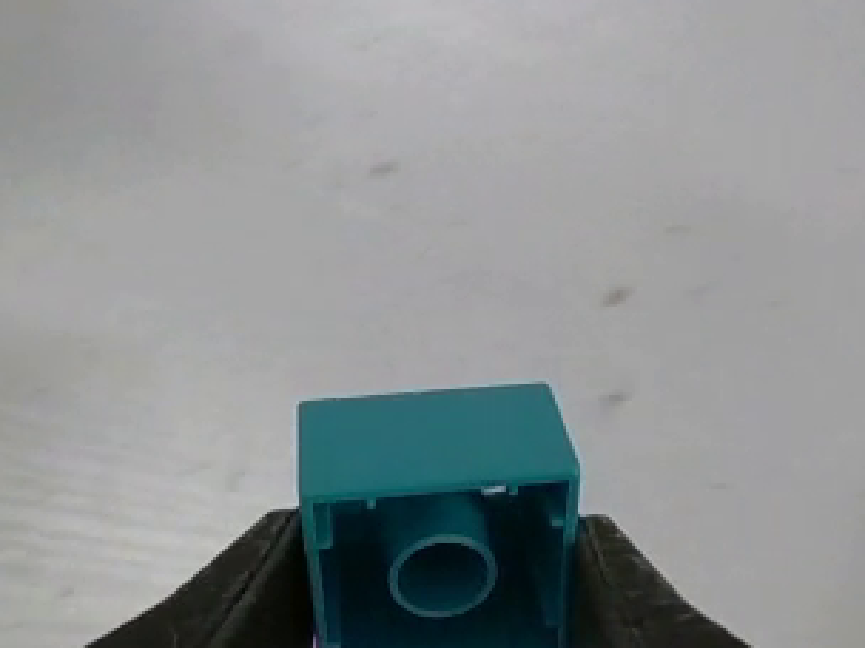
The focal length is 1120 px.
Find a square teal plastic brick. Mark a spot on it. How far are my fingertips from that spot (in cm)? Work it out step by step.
Where the fingertips would meet: at (436, 538), depth ≈ 14.9 cm
Square teal plastic brick: at (436, 493), depth ≈ 12.7 cm
Forward = object depth − fingertip depth = 12.7 − 14.9 = -2.2 cm
Right of the fingertips ≈ 0.1 cm
Down from the fingertips ≈ -0.8 cm
Straight-line distance = √(forward² + right² + down²) = √((-2.2)² + 0.1² + (-0.8)²) = 2.3 cm
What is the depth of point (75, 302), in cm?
20.9
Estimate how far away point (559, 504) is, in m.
0.133
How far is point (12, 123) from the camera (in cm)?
19.5
